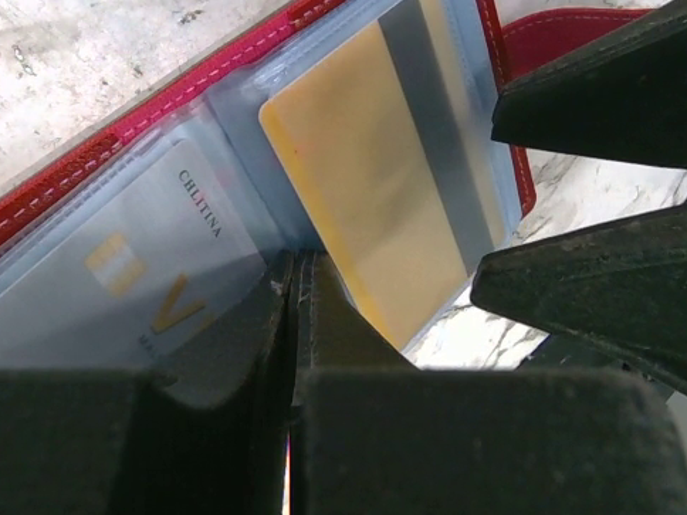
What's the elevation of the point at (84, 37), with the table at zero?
~0 millimetres
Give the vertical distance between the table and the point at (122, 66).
~0 millimetres
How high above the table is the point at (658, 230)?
~78 millimetres
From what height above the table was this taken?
~118 millimetres
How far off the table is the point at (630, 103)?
~49 millimetres
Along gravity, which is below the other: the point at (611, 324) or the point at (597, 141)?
The point at (597, 141)
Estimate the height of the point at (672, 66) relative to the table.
~56 millimetres
